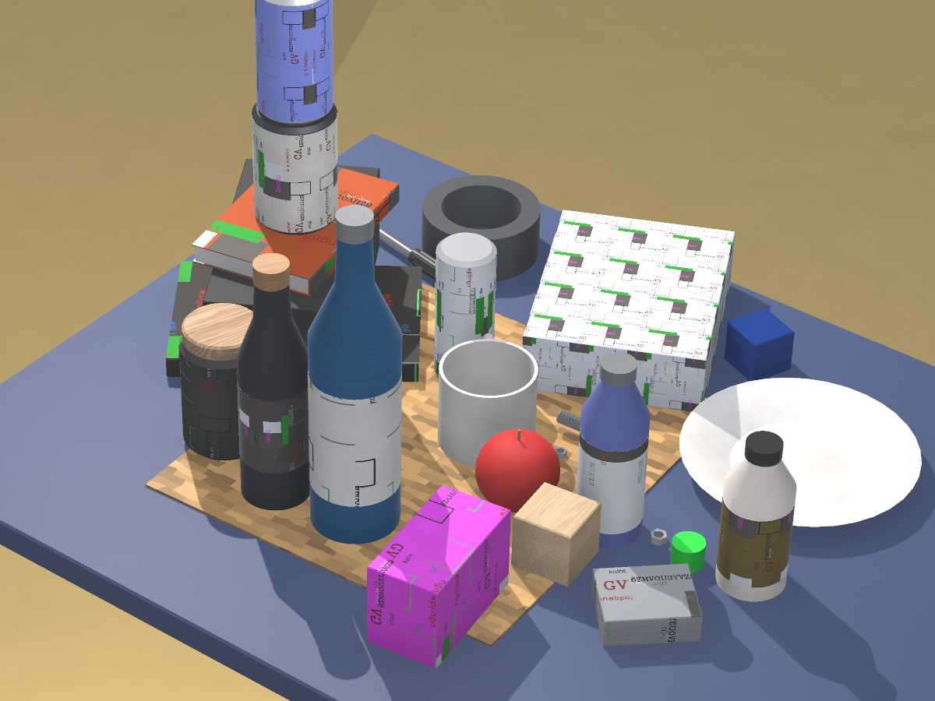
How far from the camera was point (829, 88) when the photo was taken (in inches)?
178.26

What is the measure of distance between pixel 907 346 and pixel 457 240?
1577 millimetres

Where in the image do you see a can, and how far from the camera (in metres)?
(463,291), 2.510 metres

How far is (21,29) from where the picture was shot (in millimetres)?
4623

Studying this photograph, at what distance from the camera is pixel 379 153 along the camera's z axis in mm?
2890

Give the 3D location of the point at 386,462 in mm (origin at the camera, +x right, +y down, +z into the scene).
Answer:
(-66, 91, 2357)

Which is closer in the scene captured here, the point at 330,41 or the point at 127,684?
the point at 330,41

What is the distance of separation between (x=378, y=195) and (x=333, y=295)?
1.064ft

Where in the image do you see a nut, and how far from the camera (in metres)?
[658, 537], 2.413 metres

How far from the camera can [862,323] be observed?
4015 mm

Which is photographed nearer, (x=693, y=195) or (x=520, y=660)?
(x=520, y=660)

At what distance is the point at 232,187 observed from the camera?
4263mm

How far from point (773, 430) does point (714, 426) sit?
0.178 ft

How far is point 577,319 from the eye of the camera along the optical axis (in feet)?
8.394

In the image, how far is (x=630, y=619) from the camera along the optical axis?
228.8 cm

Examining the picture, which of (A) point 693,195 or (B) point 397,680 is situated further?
(A) point 693,195

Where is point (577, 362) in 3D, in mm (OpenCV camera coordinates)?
(97, 11, 2543)

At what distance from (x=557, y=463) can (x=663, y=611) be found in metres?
0.181

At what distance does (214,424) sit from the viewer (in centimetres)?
245.1
